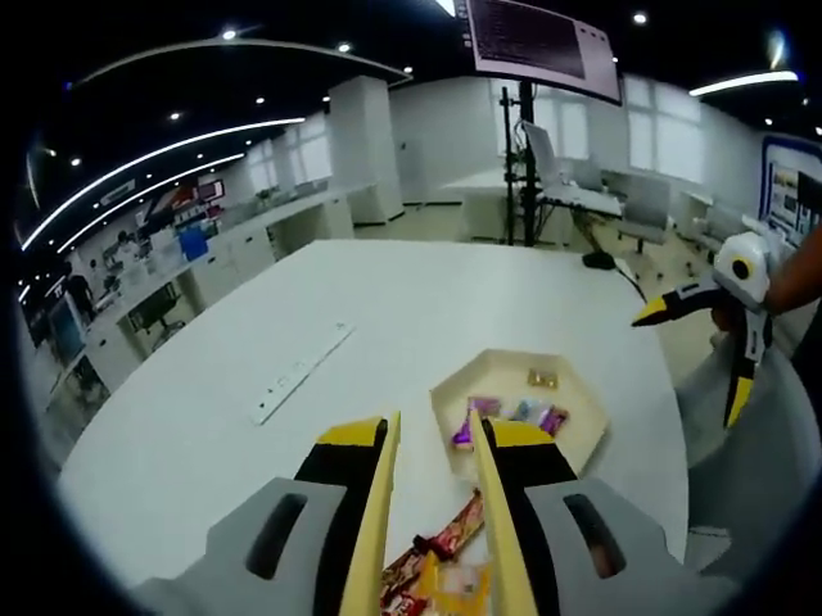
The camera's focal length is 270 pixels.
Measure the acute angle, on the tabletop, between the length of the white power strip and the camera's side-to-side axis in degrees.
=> 61
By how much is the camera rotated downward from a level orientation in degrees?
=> 32
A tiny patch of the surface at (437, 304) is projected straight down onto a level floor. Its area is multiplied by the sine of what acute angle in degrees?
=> 90
